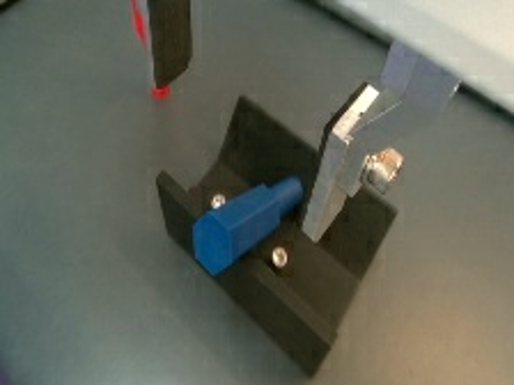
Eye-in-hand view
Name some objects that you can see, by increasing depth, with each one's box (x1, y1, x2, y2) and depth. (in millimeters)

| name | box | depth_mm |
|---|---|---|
| blue plastic peg | [193, 176, 303, 275] | 159 |
| black holder tray | [156, 96, 397, 376] | 229 |

